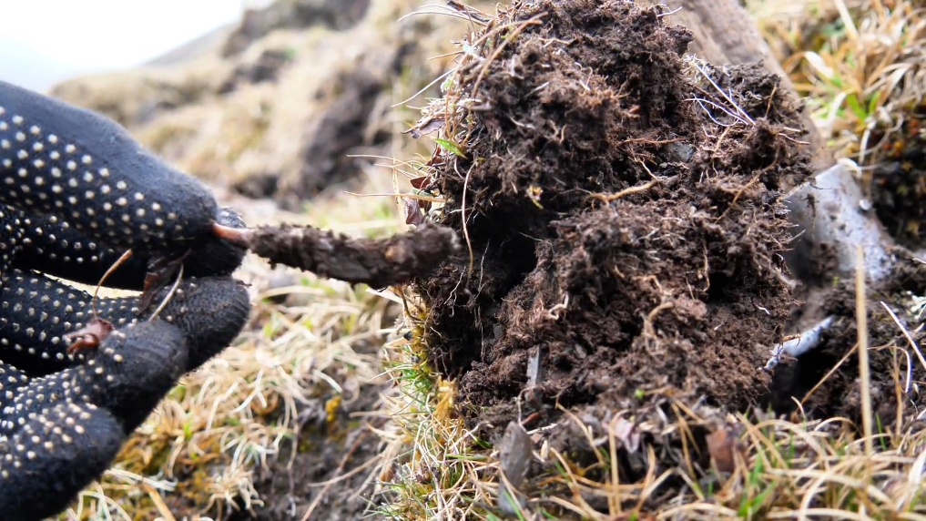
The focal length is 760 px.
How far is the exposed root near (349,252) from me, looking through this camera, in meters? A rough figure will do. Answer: 0.18 meters.
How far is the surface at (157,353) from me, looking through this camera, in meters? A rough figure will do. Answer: 0.18 meters.
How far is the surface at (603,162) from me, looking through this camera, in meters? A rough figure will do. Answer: 0.19 meters.
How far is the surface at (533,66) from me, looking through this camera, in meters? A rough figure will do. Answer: 0.18 meters.
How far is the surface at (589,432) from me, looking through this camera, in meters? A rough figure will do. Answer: 0.16 meters.
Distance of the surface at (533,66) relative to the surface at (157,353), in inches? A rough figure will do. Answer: 4 inches.
